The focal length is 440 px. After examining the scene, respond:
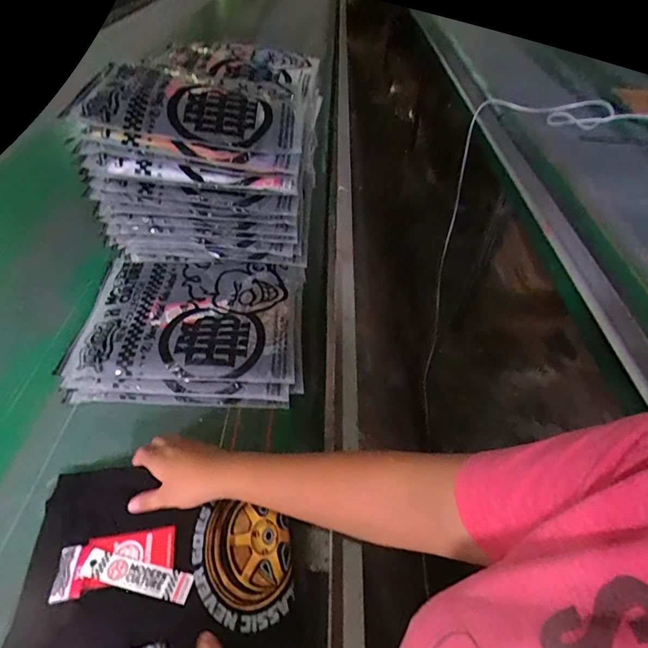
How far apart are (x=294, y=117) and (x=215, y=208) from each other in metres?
0.18

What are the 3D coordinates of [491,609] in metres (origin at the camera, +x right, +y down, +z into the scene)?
(0.090, 0.154, 0.234)

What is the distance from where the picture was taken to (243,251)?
0.72 m

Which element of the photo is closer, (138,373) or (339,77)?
(138,373)

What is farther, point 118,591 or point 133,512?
point 133,512

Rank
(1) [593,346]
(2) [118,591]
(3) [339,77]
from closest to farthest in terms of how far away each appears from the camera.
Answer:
(2) [118,591] → (1) [593,346] → (3) [339,77]

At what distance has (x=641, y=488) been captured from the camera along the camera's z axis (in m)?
0.20

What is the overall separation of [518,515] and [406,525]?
0.14 metres

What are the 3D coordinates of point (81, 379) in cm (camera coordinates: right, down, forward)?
(-32.9, 7.5, 59.1)

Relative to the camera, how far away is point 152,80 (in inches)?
25.65

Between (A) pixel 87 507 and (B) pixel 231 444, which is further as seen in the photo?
(B) pixel 231 444

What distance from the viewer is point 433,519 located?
0.38 meters

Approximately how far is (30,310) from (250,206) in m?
0.46

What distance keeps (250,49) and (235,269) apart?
0.47 metres

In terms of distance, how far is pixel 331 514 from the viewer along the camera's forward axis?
41.9 centimetres

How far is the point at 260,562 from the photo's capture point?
1.544 ft

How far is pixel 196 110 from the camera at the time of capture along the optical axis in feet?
2.00

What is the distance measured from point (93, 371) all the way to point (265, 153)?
1.244ft

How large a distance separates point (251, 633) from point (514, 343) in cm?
77.0

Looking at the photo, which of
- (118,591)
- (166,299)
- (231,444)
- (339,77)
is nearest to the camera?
(118,591)

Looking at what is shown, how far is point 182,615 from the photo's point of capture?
1.417 ft

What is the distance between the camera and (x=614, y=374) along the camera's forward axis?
88.2 cm

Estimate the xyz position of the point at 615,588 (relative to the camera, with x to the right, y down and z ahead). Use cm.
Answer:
(12.9, 11.8, 19.3)
